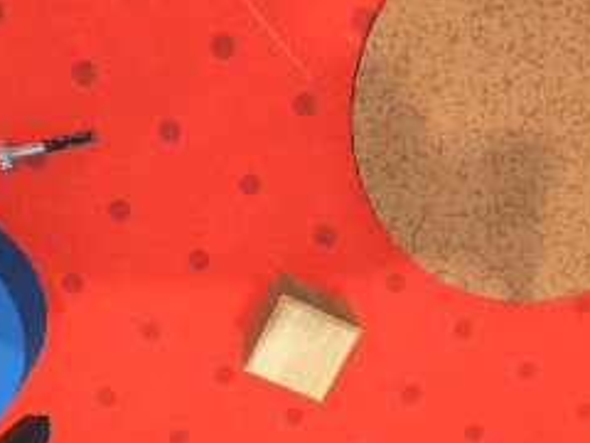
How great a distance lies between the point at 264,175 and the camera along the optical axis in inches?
6.22

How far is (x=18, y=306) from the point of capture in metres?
0.142

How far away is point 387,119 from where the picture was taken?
154 millimetres

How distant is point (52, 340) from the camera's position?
6.39 inches

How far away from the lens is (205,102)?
0.153m

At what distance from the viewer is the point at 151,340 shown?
0.165 m

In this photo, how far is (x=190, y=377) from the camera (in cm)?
16.8

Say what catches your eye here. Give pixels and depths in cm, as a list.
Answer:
- block (298, 335): 14.7 cm
- coaster (551, 89): 15.6 cm
- bolt (35, 148): 14.6 cm

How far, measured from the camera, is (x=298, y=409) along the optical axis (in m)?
0.174
